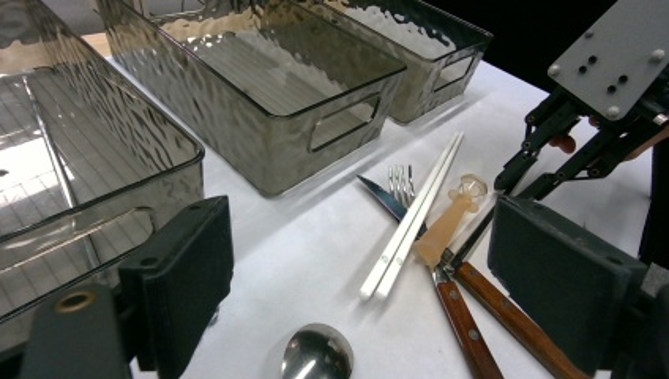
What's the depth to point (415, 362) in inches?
7.8

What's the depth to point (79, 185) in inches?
9.3

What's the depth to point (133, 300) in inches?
2.5

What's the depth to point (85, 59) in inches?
9.4

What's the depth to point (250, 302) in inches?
8.1

